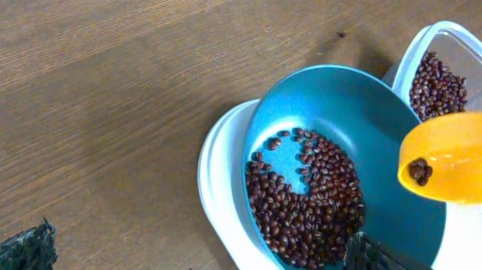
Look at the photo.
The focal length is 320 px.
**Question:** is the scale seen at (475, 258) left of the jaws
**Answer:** No.

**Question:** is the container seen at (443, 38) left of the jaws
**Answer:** No.

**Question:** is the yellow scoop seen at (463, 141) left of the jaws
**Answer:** No.

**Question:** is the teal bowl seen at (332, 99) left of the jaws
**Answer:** No.

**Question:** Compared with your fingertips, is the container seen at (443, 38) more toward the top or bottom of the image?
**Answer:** Top.

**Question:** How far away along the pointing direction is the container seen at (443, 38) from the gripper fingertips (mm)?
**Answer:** 290 mm.

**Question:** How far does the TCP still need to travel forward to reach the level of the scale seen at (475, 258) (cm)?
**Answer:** 19.0 cm.

